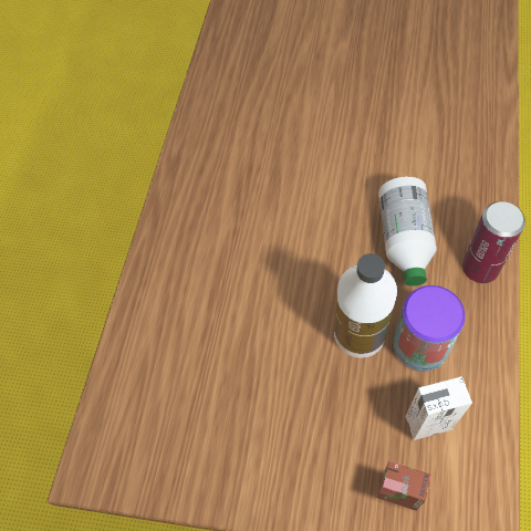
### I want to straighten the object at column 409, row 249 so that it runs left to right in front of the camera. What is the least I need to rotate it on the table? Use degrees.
About 89 degrees

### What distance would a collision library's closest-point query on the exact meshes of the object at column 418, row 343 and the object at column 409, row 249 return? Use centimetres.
About 4.2 cm

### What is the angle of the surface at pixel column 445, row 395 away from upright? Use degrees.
About 90 degrees

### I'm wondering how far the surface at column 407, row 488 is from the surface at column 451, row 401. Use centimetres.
About 10.7 cm

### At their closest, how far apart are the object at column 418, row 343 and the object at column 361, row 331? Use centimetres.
About 1.1 cm

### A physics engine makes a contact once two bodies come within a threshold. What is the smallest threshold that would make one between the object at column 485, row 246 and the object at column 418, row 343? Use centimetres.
About 8.6 cm

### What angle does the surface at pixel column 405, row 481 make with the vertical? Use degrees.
About 90 degrees

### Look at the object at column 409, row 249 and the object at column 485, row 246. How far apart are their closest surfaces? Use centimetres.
About 4.1 cm

